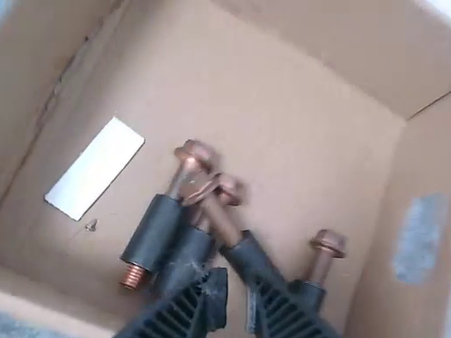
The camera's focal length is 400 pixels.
the white label at (95,168) len: 51 millimeters
required jaw opening for the white label at (95,168): 18 millimeters
farther of the white label at (95,168) and the cardboard box at (427,123): the cardboard box
